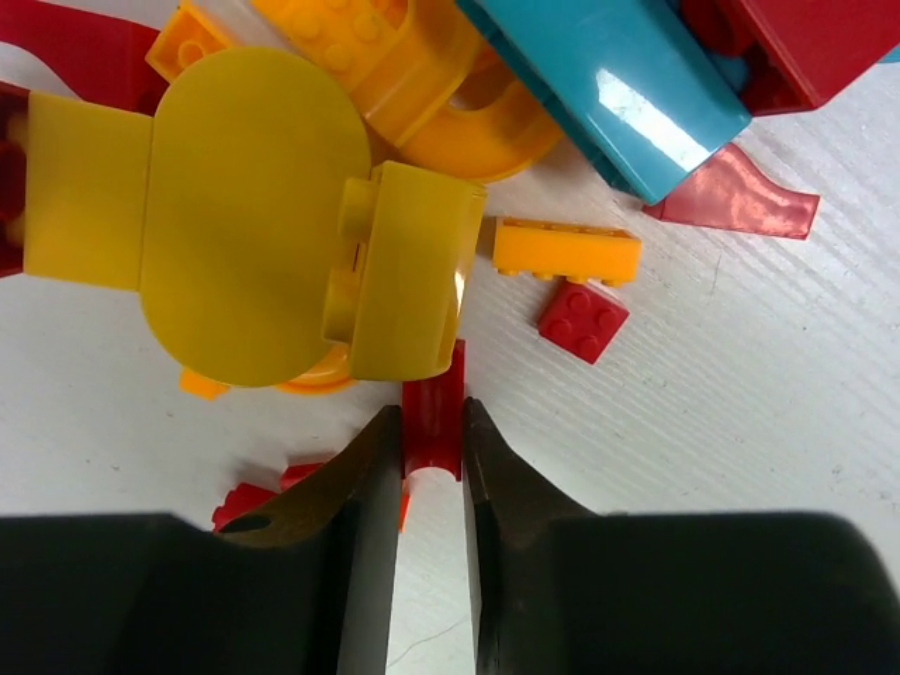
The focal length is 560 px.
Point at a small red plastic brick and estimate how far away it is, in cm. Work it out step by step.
Position in the image: (582, 319)
Edges: (551, 300), (612, 338)
Apparent size = sqrt((612 - 551)**2 + (338 - 300)**2) = 72 px
Physical size ~ 1.7 cm
Depth = focal length * physical size / apparent size = 560 * 1.7 / 72 = 13.2 cm
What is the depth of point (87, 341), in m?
0.155
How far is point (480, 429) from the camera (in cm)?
12.0
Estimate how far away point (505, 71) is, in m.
0.119
